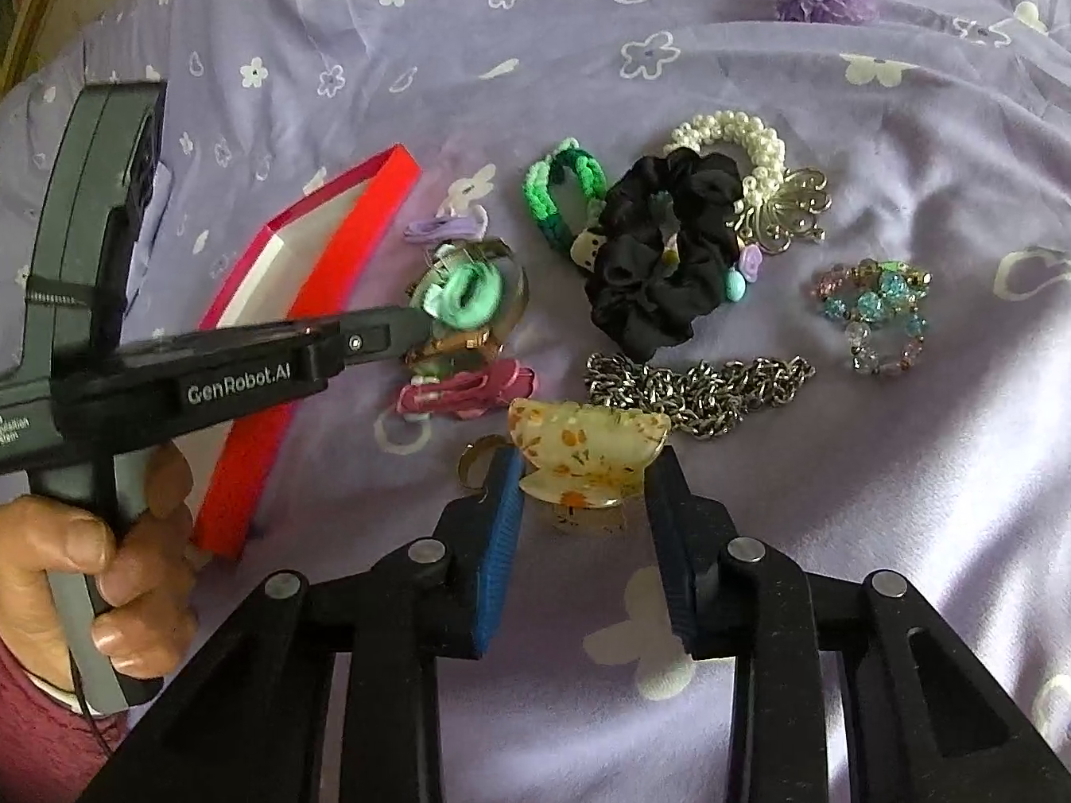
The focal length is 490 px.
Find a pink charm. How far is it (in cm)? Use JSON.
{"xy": [749, 261], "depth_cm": 16.3}
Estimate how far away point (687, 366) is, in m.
0.156
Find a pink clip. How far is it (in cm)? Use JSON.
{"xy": [466, 394], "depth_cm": 17.8}
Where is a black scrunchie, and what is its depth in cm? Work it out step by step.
Pixel: (647, 308)
Endpoints: (605, 242), (731, 267)
Apparent size = sqrt((731 - 605)**2 + (267 - 242)**2) = 128 px
True size ~ 4.3 cm
Depth = focal length * true size / apparent size = 490 * 4.3 / 128 = 16.5 cm
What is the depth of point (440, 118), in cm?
35.7
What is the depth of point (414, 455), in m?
0.176
